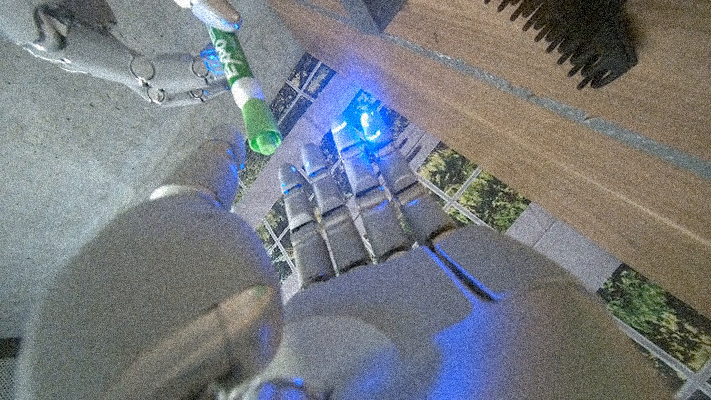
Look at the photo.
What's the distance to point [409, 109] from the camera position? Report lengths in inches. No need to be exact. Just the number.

24

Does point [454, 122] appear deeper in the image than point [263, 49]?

No

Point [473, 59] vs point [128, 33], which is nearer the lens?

point [473, 59]

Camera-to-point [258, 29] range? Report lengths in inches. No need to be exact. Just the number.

35

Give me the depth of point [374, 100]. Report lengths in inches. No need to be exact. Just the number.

29

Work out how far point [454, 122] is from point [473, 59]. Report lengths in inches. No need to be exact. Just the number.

7

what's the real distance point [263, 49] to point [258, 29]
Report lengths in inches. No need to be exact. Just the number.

2

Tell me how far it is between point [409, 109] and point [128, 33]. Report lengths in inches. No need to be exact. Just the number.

33

